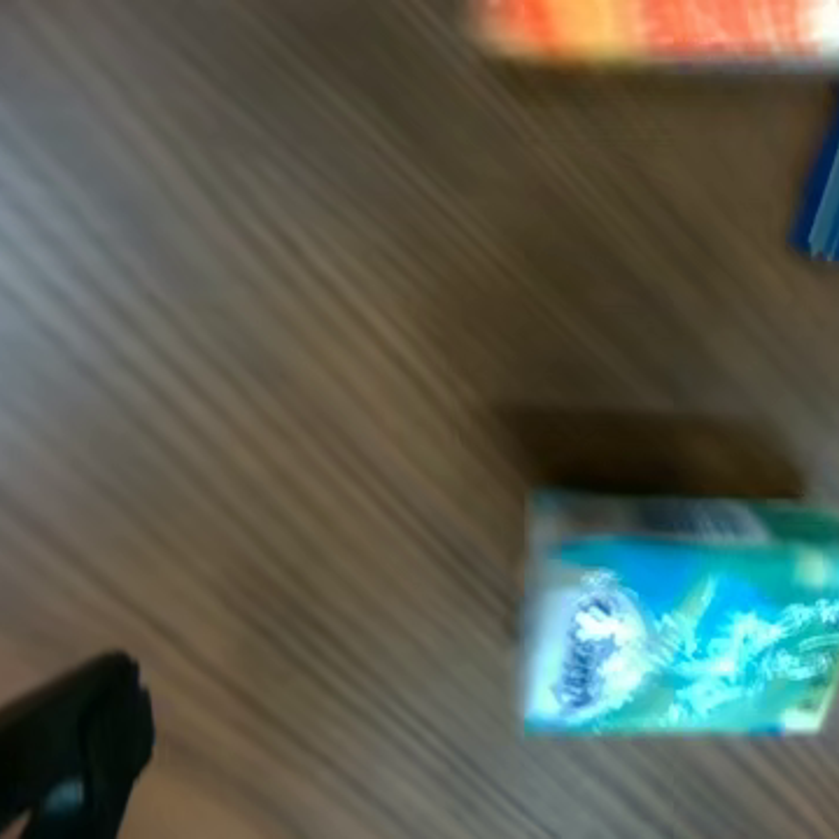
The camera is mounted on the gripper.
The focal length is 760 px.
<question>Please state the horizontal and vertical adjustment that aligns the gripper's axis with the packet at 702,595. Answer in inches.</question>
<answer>right by 1.4 / down by 1.0</answer>
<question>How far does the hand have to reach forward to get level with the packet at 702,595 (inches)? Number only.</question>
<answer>2.0</answer>
